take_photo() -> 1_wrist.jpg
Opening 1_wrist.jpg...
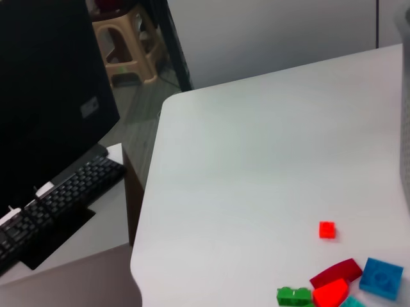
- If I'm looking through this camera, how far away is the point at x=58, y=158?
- approx. 0.823 m
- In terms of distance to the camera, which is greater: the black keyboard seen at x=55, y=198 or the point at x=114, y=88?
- the point at x=114, y=88
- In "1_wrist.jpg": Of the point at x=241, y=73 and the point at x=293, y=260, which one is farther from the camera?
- the point at x=241, y=73
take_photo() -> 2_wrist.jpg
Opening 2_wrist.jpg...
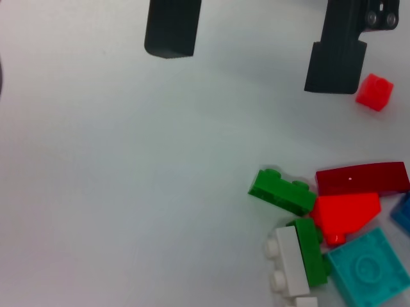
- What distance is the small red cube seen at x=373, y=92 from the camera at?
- approx. 0.222 m
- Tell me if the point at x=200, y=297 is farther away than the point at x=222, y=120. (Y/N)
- N
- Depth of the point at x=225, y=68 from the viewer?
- approx. 0.233 m
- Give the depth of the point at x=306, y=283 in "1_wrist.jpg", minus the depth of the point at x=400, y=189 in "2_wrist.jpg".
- 0.179 m
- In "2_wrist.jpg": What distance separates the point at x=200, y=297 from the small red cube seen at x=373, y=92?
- approx. 0.147 m
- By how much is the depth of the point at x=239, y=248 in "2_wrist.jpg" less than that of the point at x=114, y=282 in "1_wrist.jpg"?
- 0.627 m
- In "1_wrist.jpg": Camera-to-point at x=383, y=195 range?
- approx. 0.437 m
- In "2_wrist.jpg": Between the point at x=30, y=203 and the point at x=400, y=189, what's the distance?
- approx. 0.187 m
